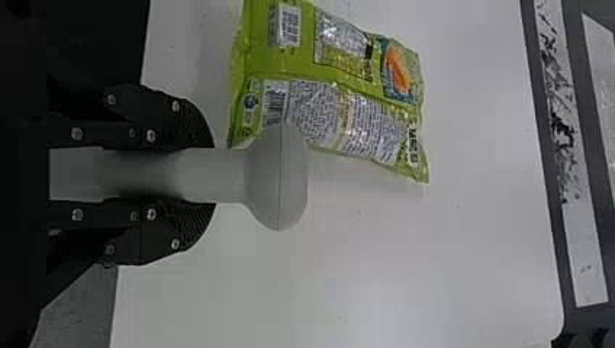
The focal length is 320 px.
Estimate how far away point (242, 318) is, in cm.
26.5
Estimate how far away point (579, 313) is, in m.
1.865
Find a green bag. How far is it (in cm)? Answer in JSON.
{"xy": [325, 76], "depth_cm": 27.7}
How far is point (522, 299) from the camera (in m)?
0.443
